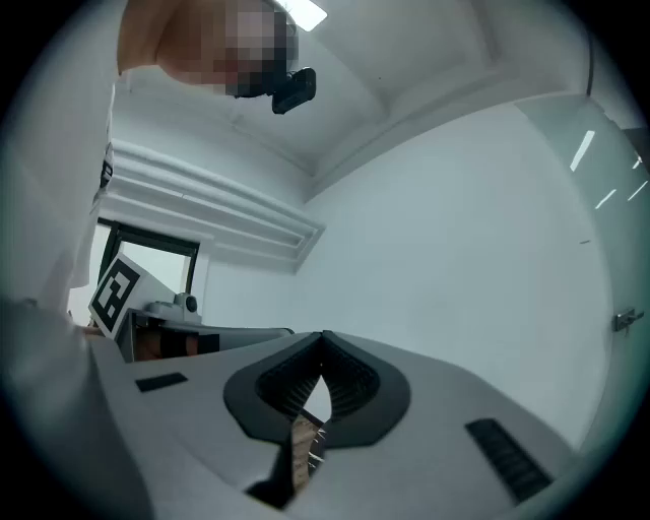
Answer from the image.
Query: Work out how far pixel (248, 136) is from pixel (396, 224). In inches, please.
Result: 82.8 inches
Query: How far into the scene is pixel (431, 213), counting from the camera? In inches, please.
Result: 33.3 inches
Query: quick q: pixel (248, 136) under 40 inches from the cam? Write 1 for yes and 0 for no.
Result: 0
